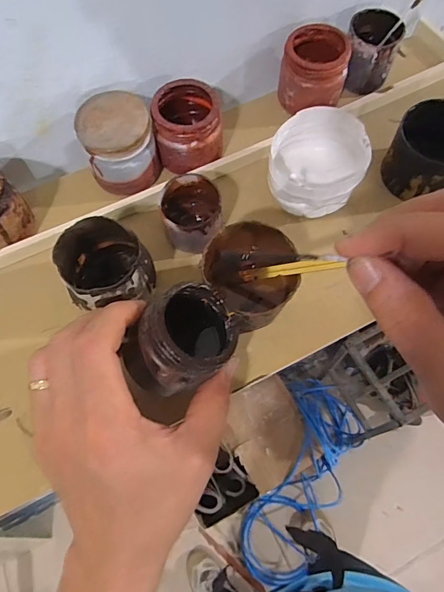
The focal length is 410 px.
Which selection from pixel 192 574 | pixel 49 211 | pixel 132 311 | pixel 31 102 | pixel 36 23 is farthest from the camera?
pixel 192 574

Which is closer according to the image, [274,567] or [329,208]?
[329,208]

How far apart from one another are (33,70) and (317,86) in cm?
22.2

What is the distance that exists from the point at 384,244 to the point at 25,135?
29.7 cm

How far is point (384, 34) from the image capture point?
0.373m

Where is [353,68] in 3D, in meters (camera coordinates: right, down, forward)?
(0.119, -0.205, 0.375)

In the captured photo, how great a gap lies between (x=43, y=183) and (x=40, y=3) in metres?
0.137

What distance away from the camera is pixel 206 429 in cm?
23.1

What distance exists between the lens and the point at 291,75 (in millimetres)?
352

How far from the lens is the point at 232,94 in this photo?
0.395 metres

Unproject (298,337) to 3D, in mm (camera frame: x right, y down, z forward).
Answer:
(57, 31, 310)

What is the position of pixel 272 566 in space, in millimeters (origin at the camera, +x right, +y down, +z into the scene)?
(157, 836, 1284)

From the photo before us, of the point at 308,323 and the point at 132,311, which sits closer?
the point at 132,311

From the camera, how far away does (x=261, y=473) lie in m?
1.263

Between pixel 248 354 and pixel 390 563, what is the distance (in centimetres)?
141.5

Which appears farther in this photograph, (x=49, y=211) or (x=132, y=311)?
(x=49, y=211)

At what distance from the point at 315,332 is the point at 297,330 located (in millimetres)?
13

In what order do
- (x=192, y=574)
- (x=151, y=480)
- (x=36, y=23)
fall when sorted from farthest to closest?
(x=192, y=574) → (x=36, y=23) → (x=151, y=480)

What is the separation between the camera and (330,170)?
0.349m

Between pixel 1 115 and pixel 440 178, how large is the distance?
33.4 centimetres

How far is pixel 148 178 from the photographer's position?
0.348 m

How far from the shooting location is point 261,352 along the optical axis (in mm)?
307

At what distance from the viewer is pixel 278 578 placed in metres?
1.272
